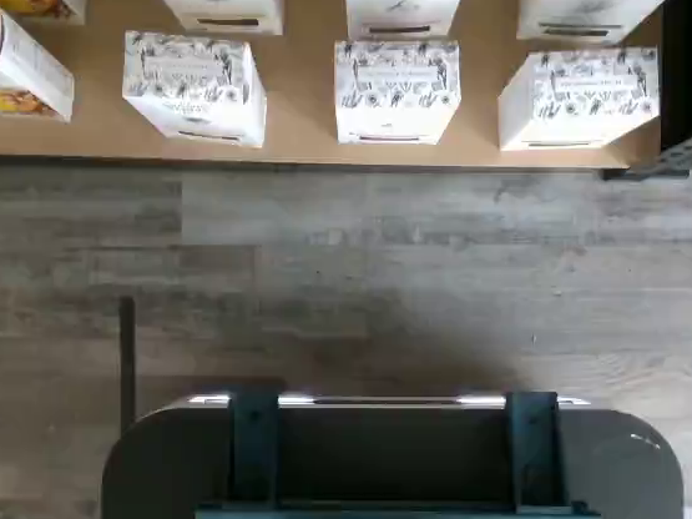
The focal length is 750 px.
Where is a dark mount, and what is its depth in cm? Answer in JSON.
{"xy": [390, 485], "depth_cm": 62.2}
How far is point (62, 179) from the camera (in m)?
1.003
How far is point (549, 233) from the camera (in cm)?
98.5
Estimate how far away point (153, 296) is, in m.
0.999
